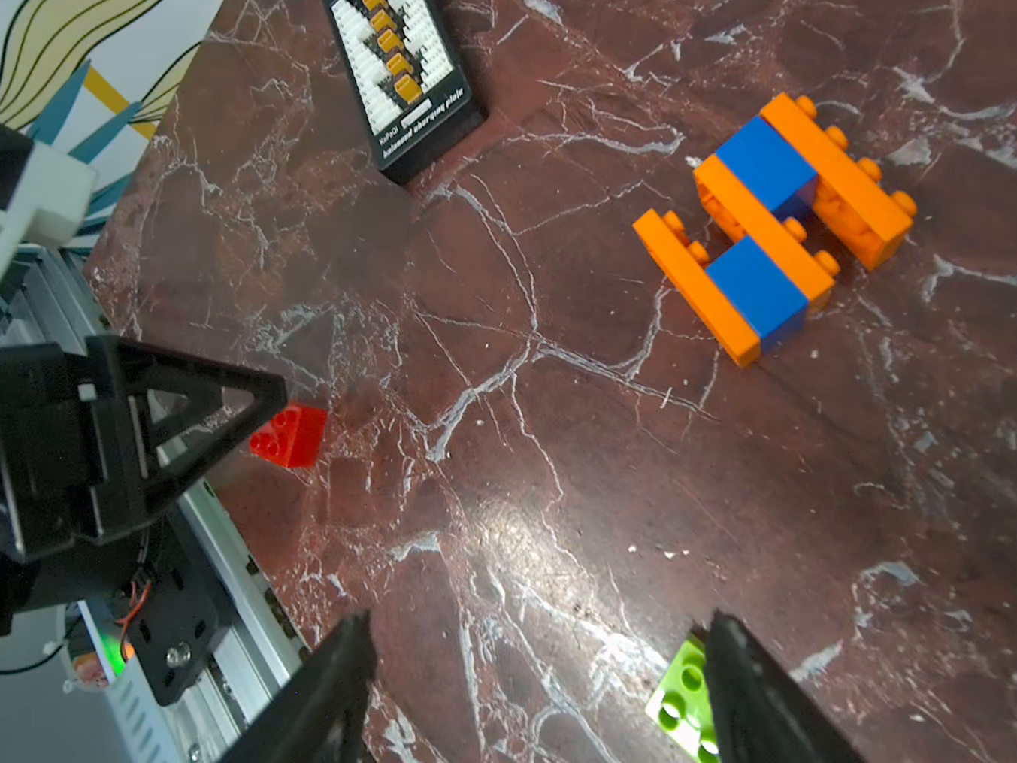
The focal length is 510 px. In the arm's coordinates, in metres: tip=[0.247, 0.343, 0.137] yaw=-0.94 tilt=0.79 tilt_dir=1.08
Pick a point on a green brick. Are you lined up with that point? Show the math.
Green brick: at (679, 709)
Where the gripper would land if it went straight down: (660, 553)
Offset right in the image ≈ 0.008 m
Offset up in the image ≈ -0.049 m
Image right, in the arm's axes = (cos(yaw), sin(yaw)) = (cos(-0.94), sin(-0.94)) = (0.590, -0.808)
Image up, in the arm's axes = (-sin(yaw), cos(yaw)) = (0.808, 0.590)
Move = offset right × image right + offset up × image up = 0.008 × (0.590, -0.808) + (-0.049) × (0.808, 0.590) = (-0.035, -0.035) m
New position = tip + move = (0.247, 0.343) + (-0.035, -0.035) = (0.212, 0.308) m
Distance to move = √((-0.035)² + (-0.035)²) = 0.049 m
Lined up (within 0.02 m)? 0.049 ≥ 0.02, so no
